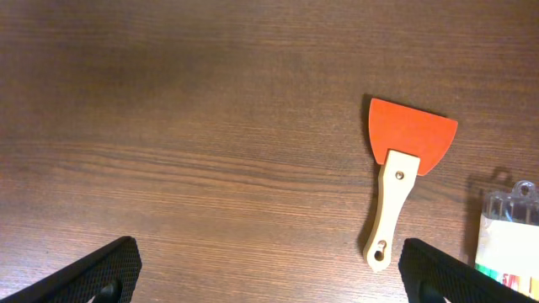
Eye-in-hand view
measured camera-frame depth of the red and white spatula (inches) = 12
